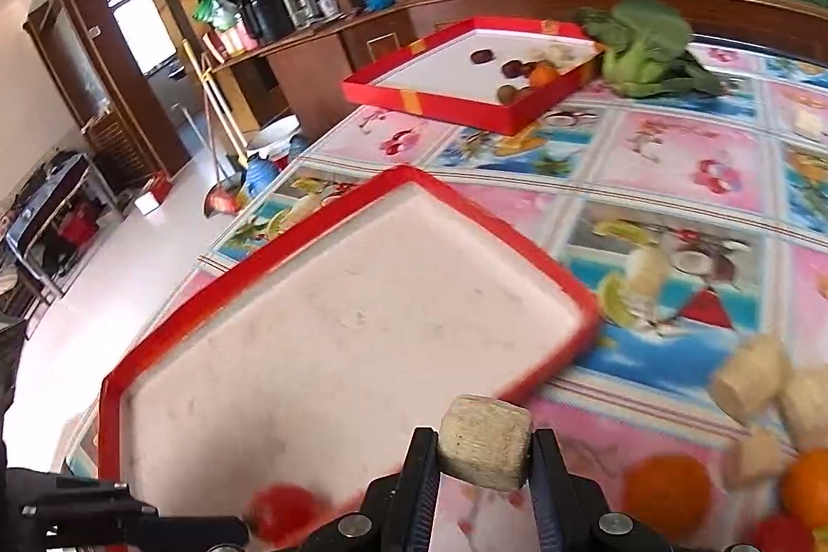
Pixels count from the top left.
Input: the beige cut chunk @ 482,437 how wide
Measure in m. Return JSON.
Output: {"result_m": 0.024}
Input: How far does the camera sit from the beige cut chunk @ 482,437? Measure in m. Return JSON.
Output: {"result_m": 0.115}
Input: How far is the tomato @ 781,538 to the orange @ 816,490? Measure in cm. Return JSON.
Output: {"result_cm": 2.5}
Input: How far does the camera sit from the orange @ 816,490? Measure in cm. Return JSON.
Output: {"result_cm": 12.6}
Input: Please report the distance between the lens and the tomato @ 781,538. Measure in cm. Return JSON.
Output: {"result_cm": 12.1}
